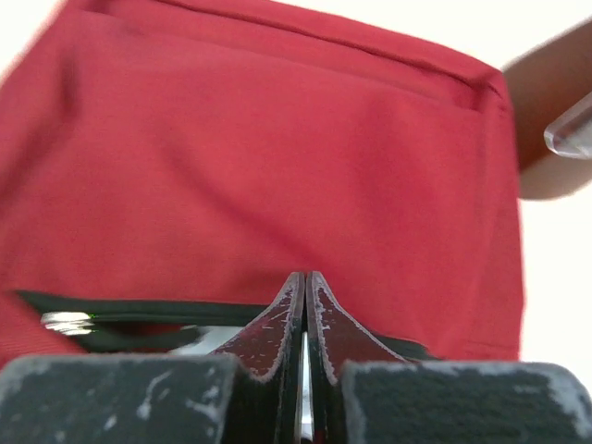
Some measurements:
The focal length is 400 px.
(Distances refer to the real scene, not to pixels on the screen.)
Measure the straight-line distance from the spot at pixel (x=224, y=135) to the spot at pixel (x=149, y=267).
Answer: 7.3 centimetres
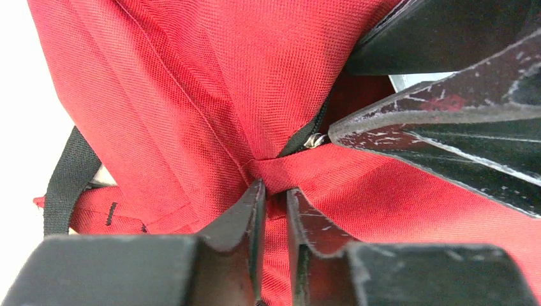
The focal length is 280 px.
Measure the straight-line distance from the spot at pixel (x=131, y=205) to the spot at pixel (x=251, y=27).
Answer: 13.6 centimetres
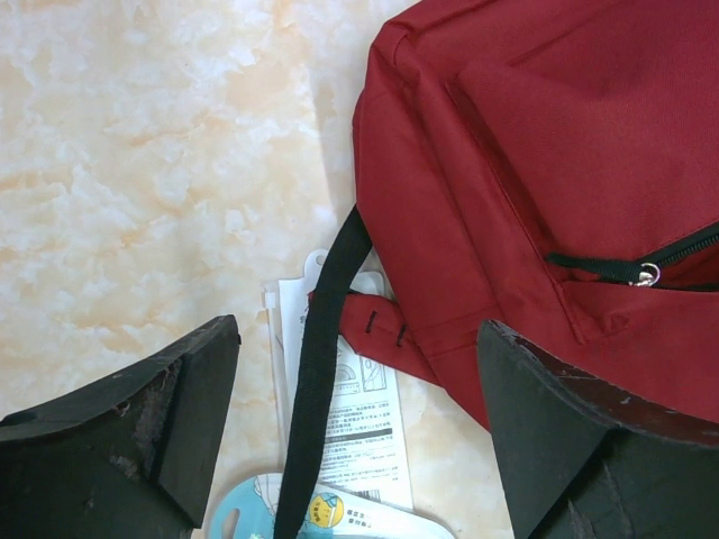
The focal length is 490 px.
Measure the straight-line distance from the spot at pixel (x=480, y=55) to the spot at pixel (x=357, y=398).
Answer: 23.4 centimetres
